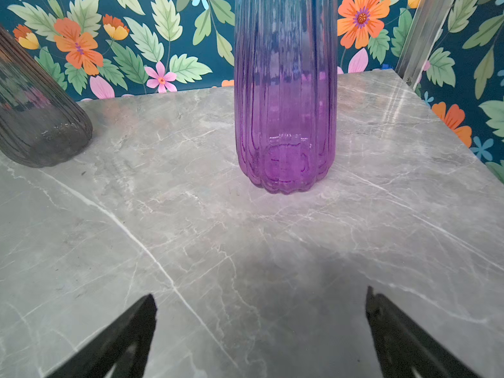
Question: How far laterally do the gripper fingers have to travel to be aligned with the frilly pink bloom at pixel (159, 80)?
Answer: The lateral shift required before the jaws line up with the frilly pink bloom at pixel (159, 80) is 18.6 cm left.

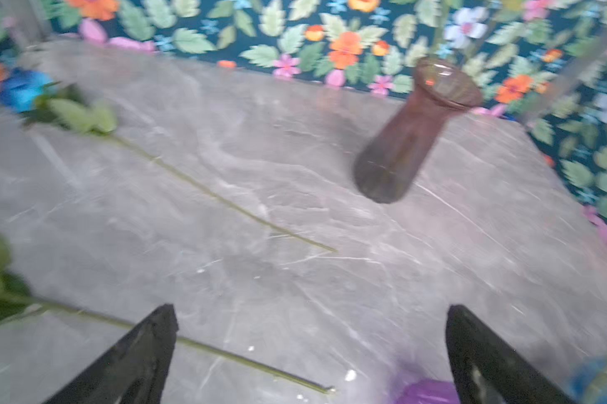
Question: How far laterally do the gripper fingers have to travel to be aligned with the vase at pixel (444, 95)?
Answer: The lateral shift required before the jaws line up with the vase at pixel (444, 95) is 16.9 cm right.

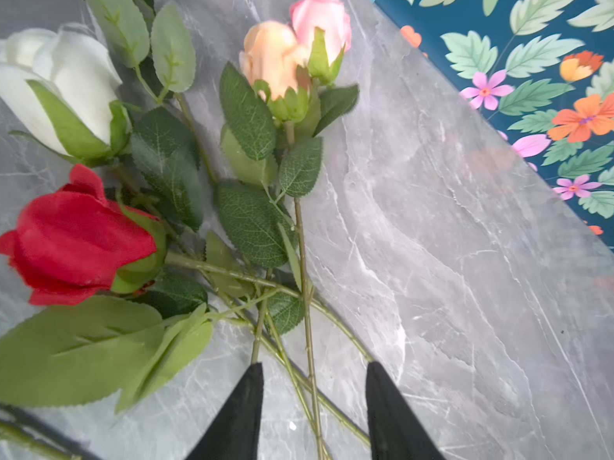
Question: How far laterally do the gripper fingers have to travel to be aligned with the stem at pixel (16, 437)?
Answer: The lateral shift required before the jaws line up with the stem at pixel (16, 437) is 14.4 cm left.

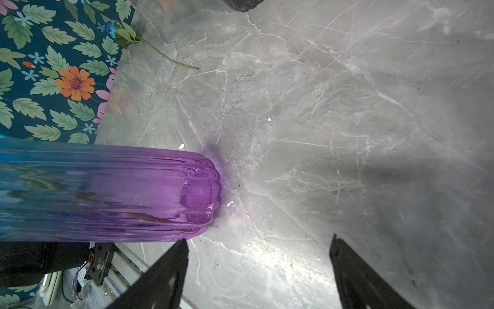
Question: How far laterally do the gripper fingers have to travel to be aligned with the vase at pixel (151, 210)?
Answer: The lateral shift required before the jaws line up with the vase at pixel (151, 210) is 10.4 cm left.

